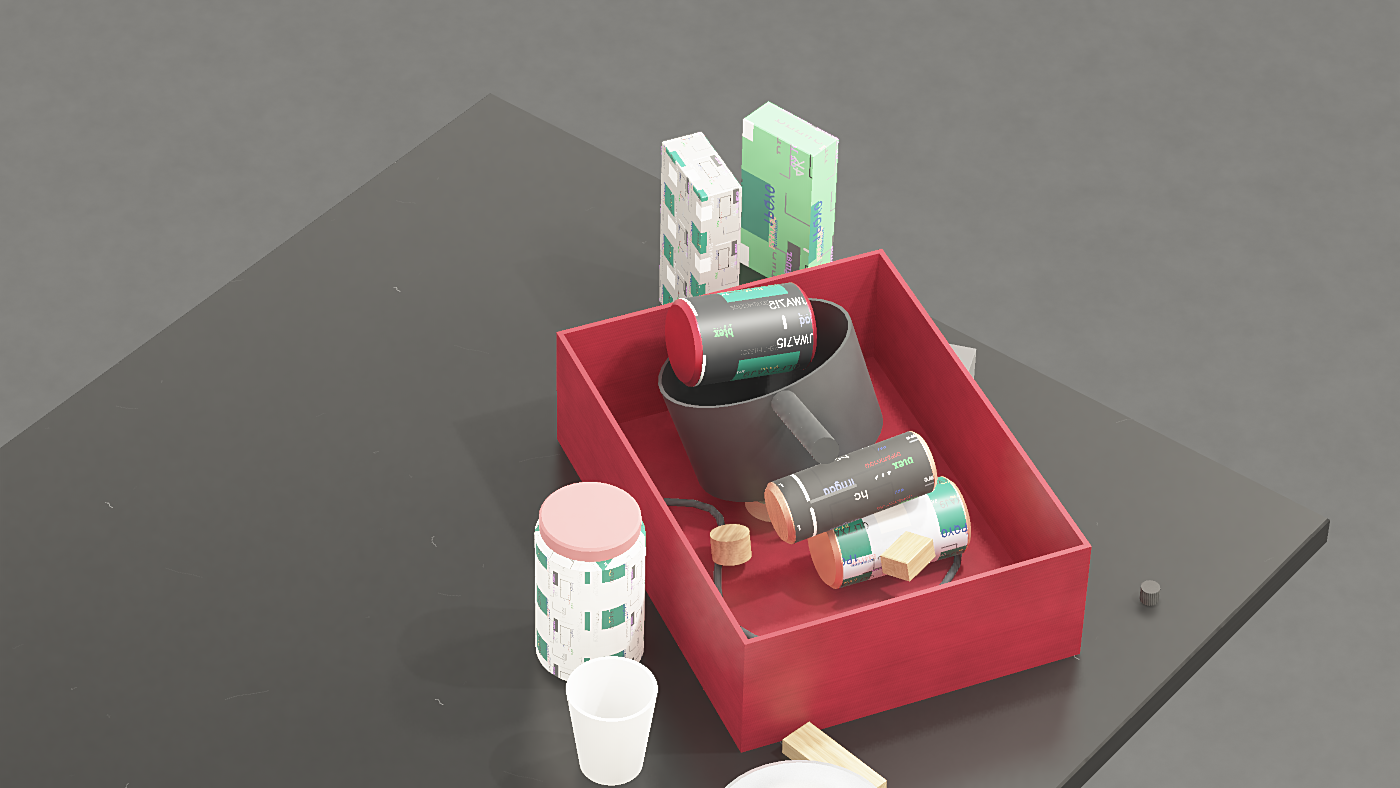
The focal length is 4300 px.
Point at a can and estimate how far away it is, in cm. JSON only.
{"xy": [879, 530], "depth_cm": 350.8}
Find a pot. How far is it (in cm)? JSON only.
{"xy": [778, 421], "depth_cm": 352.0}
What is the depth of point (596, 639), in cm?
342.0
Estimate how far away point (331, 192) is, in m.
5.385
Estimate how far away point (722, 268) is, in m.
3.710
